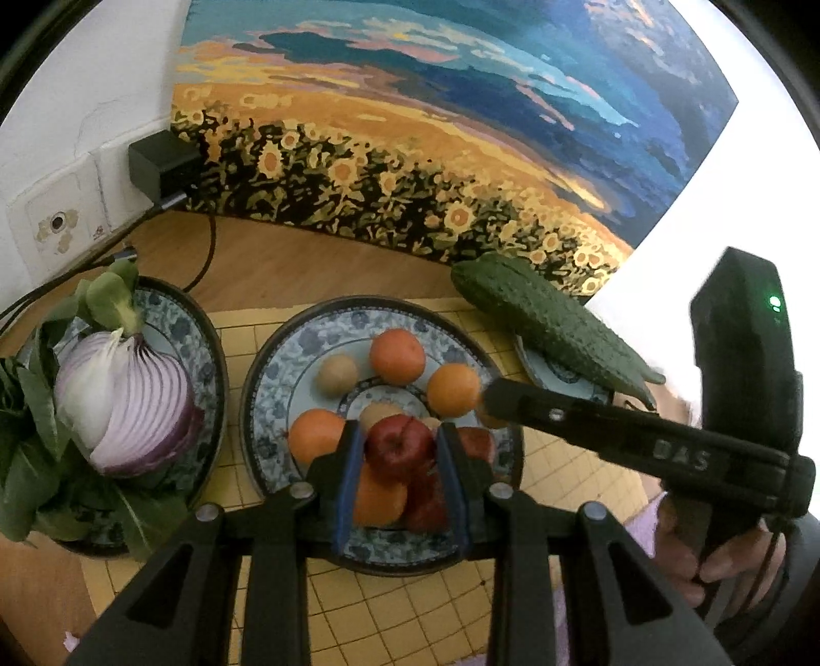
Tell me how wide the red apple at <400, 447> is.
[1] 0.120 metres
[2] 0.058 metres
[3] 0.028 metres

[3] 0.028 metres

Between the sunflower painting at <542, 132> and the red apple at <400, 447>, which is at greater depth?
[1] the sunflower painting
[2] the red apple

[1] the sunflower painting

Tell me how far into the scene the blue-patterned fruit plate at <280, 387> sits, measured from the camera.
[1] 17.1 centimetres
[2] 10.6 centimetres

[1] 17.1 centimetres

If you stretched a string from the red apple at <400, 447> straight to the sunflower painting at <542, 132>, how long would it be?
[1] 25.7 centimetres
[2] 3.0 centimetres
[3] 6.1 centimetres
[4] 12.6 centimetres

[1] 25.7 centimetres

